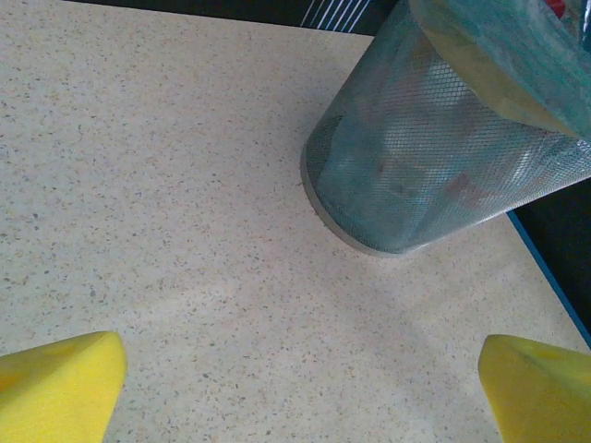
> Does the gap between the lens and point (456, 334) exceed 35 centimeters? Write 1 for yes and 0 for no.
1
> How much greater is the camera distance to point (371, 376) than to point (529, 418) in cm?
30.5 centimeters
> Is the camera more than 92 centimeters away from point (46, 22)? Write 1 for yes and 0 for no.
0
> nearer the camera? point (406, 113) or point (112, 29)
point (406, 113)
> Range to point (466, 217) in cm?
35.5 centimeters
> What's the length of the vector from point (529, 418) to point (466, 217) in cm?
30.9 centimeters
